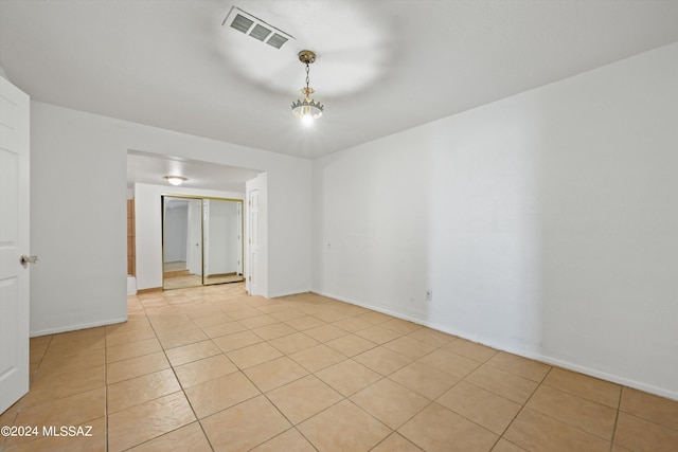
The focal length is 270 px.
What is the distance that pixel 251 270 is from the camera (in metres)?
5.51

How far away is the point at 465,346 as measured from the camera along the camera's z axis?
3002 mm

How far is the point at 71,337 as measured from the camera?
3137 millimetres

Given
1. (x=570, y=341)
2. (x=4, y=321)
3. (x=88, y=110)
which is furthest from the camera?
(x=88, y=110)

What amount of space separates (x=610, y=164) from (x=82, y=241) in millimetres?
5653

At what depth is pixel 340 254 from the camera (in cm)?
493

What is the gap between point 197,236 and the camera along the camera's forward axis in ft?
25.5

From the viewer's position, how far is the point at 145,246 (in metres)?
6.05

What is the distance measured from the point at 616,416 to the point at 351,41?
3.27m

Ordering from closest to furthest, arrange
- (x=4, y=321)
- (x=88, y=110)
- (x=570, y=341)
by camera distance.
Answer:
(x=4, y=321), (x=570, y=341), (x=88, y=110)

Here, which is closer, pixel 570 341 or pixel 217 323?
pixel 570 341

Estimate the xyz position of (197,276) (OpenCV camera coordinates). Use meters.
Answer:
(-4.02, 1.45, 7.74)

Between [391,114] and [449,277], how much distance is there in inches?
84.5

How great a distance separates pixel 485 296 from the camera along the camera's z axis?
3.05 m

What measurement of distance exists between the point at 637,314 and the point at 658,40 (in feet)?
6.96

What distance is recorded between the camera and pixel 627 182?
2.25 m

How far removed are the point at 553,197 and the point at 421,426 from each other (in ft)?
7.69

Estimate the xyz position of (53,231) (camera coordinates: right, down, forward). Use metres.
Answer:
(-3.38, 0.06, 3.22)

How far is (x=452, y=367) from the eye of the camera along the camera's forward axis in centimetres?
254

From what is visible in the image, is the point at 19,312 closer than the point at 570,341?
Yes

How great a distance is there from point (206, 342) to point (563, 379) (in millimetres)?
3514

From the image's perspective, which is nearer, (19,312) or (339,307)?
(19,312)

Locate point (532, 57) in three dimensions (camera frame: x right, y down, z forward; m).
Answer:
(1.60, -1.40, 2.26)
